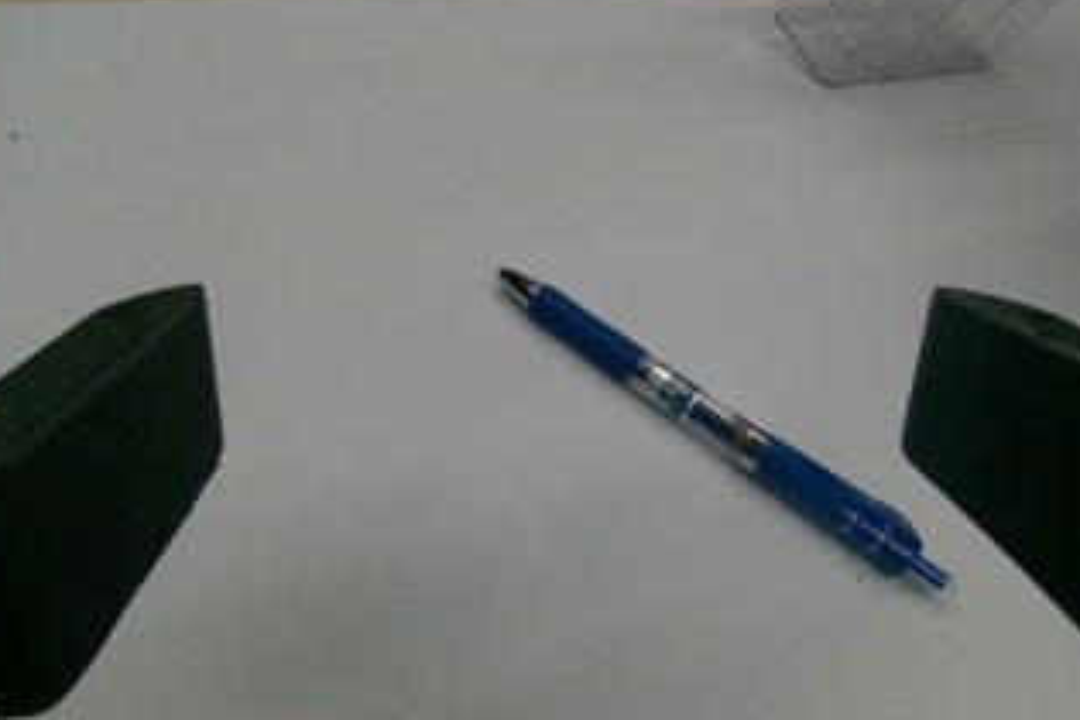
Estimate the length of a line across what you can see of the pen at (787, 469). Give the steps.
True size ≈ 14.9 cm
Edge pixels: (511, 270), (948, 585)
Apparent size = sqrt((948 - 511)^2 + (585 - 270)^2) = 539 px
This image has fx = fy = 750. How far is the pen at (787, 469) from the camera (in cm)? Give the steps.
Distance = focal length * true size / apparent size = 750 * 14.9 / 539 = 20.7 cm
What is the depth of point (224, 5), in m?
0.354
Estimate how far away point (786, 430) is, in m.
0.222
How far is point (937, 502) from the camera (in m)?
0.211
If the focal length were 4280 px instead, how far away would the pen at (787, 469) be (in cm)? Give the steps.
Distance = focal length * true size / apparent size = 4280 * 14.9 / 539 = 118.3 cm
